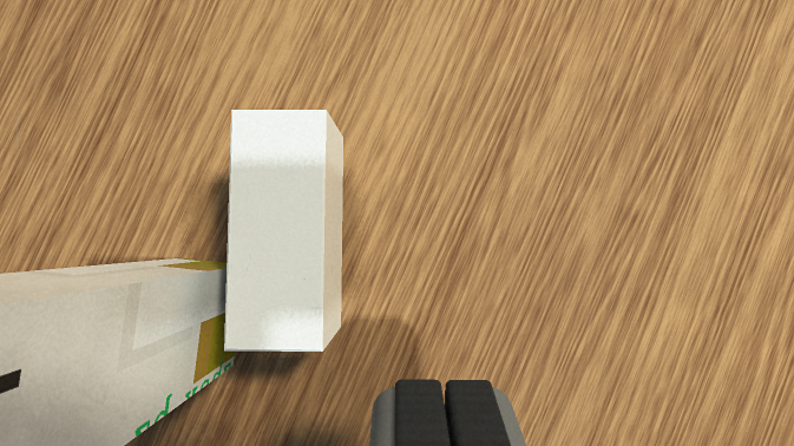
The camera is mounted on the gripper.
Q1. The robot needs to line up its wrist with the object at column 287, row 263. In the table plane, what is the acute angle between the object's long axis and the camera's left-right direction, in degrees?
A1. 90°

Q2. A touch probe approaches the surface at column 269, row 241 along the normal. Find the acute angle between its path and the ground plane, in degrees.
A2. 90°

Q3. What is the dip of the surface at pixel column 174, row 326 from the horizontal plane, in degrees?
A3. 90°

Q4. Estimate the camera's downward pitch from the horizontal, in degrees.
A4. 88°

